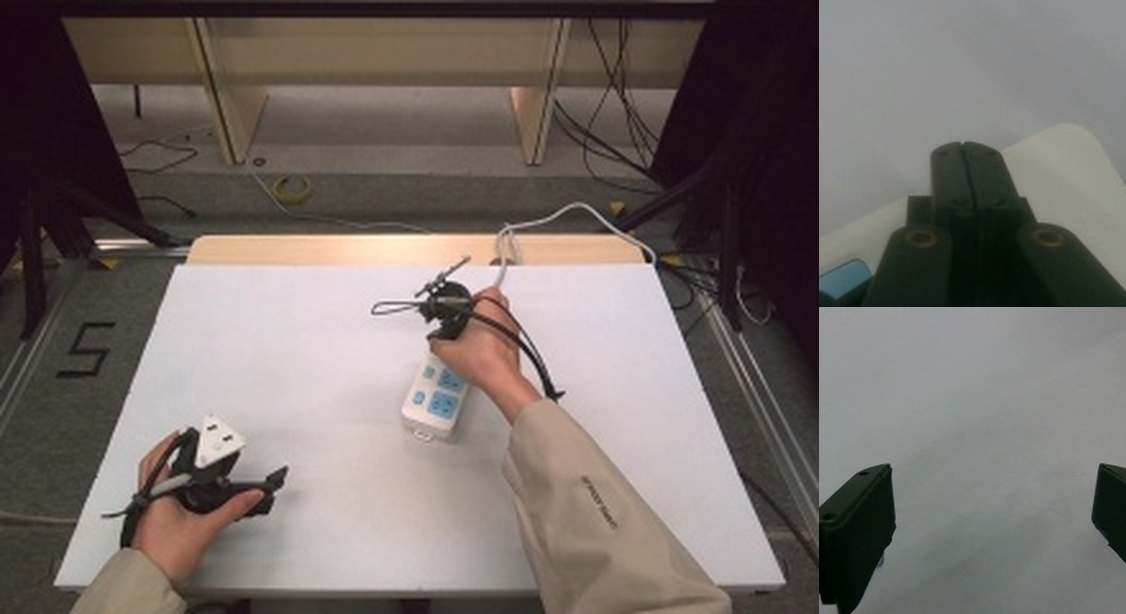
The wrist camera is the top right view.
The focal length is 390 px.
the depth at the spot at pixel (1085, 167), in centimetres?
13.3

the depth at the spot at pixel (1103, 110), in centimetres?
17.5

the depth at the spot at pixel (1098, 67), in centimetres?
18.0

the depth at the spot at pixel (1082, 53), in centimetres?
18.0

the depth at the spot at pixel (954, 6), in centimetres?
17.4

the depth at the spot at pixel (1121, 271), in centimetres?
12.6

